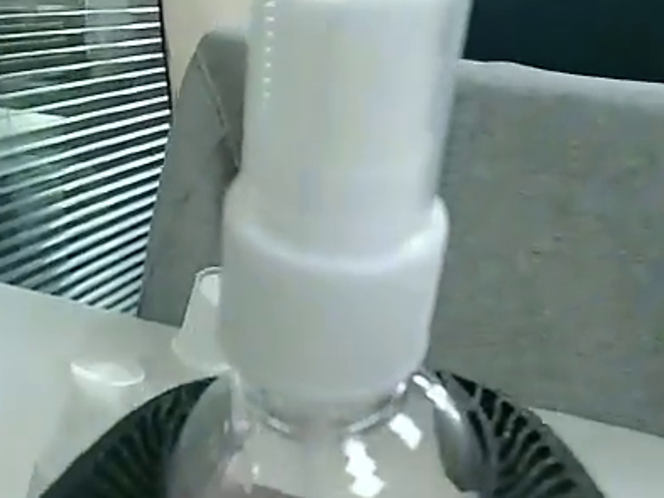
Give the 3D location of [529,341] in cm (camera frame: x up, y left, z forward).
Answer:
(-5.0, -10.7, 41.0)

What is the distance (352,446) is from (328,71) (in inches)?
1.83

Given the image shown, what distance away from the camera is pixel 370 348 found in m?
0.086

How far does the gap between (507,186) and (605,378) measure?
4.66 inches

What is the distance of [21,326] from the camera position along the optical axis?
500 mm

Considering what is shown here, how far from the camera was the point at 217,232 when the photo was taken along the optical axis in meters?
0.496

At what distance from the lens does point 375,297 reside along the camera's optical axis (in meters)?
0.084

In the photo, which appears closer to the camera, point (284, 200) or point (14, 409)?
point (284, 200)

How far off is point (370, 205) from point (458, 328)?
35.0cm

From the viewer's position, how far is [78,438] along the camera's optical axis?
391mm

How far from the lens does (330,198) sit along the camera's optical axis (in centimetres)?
8.0

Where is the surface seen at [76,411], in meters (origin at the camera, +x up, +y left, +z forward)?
(-0.089, 0.139, 0.415)

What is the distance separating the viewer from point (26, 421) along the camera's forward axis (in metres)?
0.405

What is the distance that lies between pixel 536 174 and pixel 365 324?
1.021 feet

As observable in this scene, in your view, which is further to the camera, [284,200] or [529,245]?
[529,245]

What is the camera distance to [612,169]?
36.4 cm

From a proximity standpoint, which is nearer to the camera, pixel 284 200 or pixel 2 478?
pixel 284 200

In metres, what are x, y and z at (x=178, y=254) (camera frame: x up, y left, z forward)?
(-0.003, 0.103, 0.509)

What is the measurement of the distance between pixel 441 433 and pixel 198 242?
1.360 feet

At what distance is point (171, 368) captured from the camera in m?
0.463

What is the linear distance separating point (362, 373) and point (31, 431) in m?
0.358
